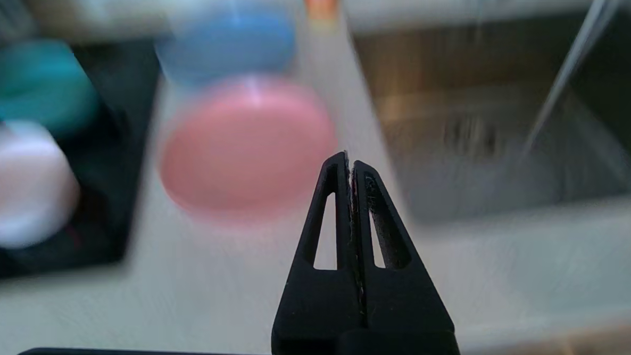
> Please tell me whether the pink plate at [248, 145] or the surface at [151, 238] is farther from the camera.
The farther one is the pink plate at [248, 145].
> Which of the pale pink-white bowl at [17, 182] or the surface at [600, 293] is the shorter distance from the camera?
The surface at [600, 293], it seems.
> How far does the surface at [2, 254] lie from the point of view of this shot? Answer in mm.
The depth is 357 millimeters.
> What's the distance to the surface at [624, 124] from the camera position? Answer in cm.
The depth is 62.7 centimeters.
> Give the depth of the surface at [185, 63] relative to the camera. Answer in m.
The depth is 0.525 meters.
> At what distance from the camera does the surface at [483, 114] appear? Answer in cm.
72.3 centimeters, roughly.
